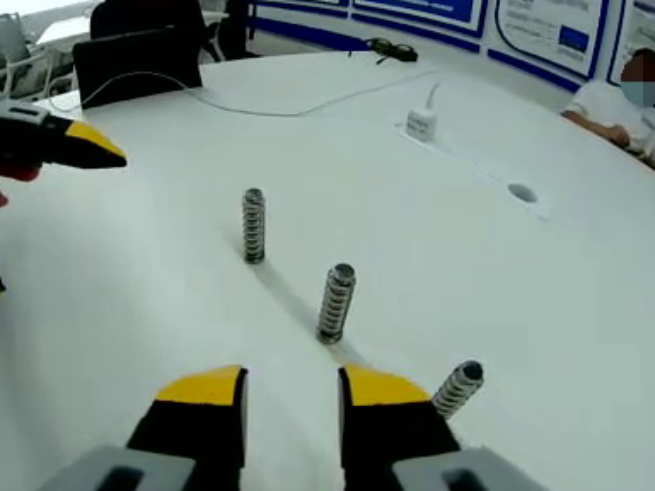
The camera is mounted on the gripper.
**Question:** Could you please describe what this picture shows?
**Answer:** A gripper with black and yellow fingers is over a white table where three metal springs stand in a row, with a chair, a cable and wall posters in the background.

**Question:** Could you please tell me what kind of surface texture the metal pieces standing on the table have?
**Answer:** They have a ridged, spiral texture made by coiled metal.

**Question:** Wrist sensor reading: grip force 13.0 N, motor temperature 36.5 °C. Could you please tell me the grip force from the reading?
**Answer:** The grip force is 13.0 N.

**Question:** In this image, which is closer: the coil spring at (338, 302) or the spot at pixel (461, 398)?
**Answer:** The spot at pixel (461, 398)

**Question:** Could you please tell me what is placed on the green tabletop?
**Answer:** The tabletop is actually white; it holds metal springs, among other things.

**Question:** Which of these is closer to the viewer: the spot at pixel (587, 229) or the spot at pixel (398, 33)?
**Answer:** The spot at pixel (587, 229)

